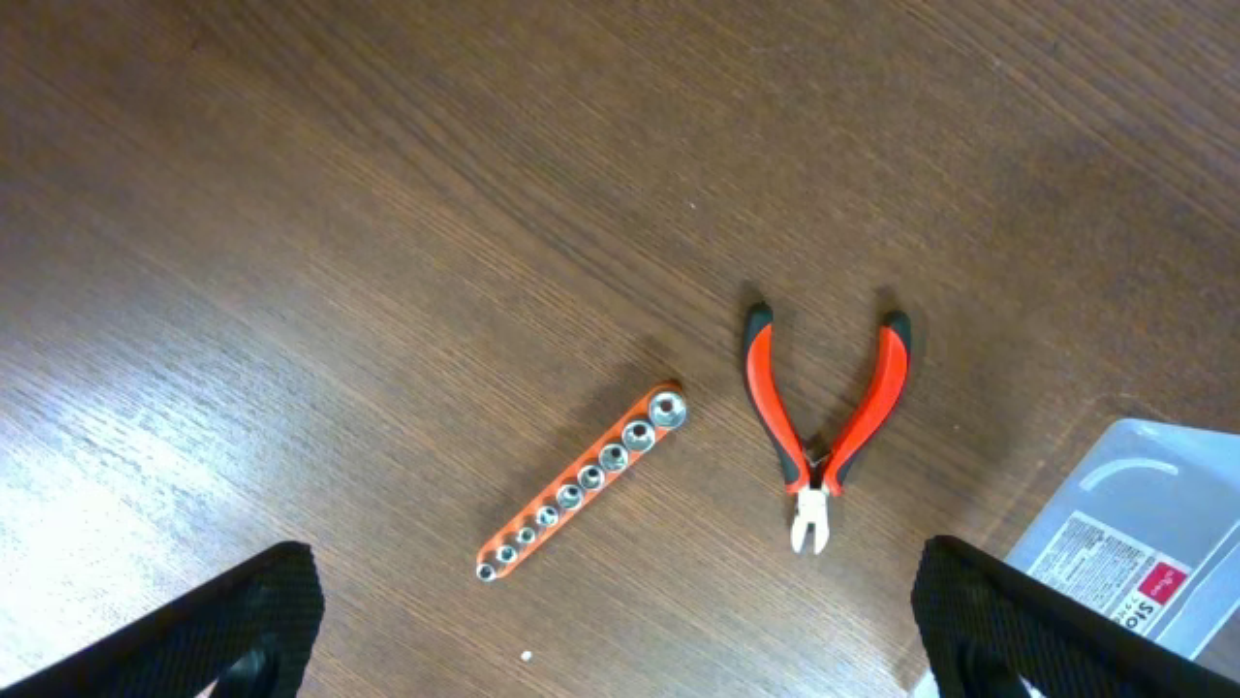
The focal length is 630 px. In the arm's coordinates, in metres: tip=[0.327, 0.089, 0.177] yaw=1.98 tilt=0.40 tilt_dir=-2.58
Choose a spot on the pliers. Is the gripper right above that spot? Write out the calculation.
Pliers: pixel (816, 475)
Spot straight below the gripper: (644, 403)
Offset right in the picture: about 0.075 m
Offset up in the picture: about -0.031 m
Picture right, in the arm's axes = (cos(yaw), sin(yaw)) = (cos(1.98), sin(1.98)) = (-0.398, 0.917)
Picture up, in the arm's axes = (-sin(yaw), cos(yaw)) = (-0.917, -0.398)
Move = offset right * picture right + offset up * picture up = 0.075 * (-0.398, 0.917) + (-0.031) * (-0.917, -0.398) = (-0.001, 0.081) m
New position = tip + move = (0.327, 0.089) + (-0.001, 0.081) = (0.326, 0.170) m
Length of the move = sqrt((-0.001)^2 + 0.081^2) = 0.081 m
Lined up (within 0.02 m)? 0.081 >= 0.02, so no
